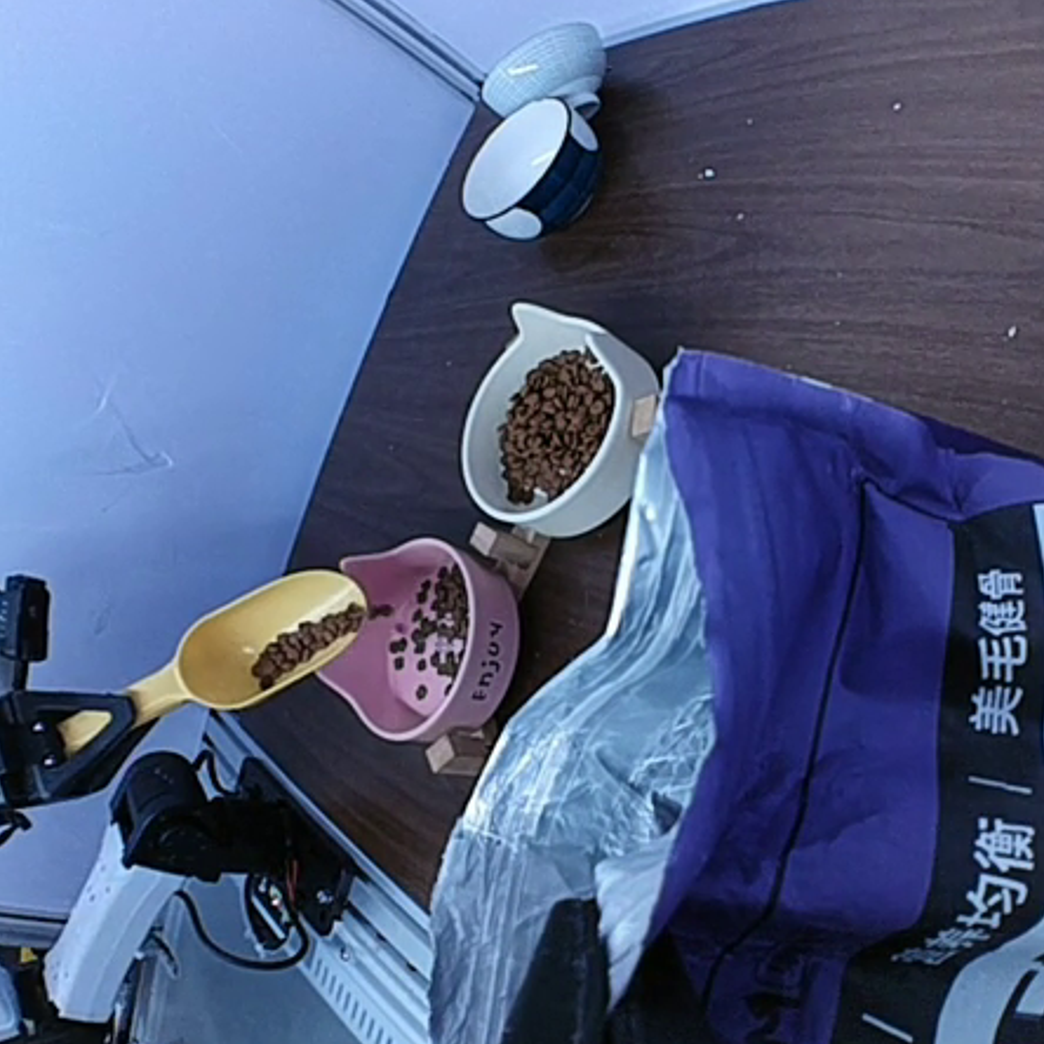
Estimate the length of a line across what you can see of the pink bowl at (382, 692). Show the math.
Physical size ~ 12.7 cm
Edges: (401, 739), (443, 541)
Size in the image = sqrt((443 - 401)**2 + (739 - 541)**2) = 202 px
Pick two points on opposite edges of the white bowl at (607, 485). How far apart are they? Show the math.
Physical size ~ 12.5 cm
Edges: (529, 525), (586, 321)
Size in the image = sqrt((586 - 529)**2 + (525 - 321)**2) = 212 px
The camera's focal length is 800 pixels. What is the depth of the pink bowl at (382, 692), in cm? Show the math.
Depth = focal length * physical size / size in the image = 800 * 12.7 / 202 = 50.3 cm
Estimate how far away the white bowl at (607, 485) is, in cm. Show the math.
Depth = focal length * physical size / size in the image = 800 * 12.5 / 212 = 47.2 cm
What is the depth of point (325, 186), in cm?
74.0
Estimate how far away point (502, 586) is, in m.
0.469
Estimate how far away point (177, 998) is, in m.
0.651
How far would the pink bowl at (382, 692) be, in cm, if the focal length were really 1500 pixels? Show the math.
Depth = focal length * physical size / size in the image = 1500 * 12.7 / 202 = 94.3 cm
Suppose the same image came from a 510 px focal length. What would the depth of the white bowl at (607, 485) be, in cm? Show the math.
Depth = focal length * physical size / size in the image = 510 * 12.5 / 212 = 30.1 cm
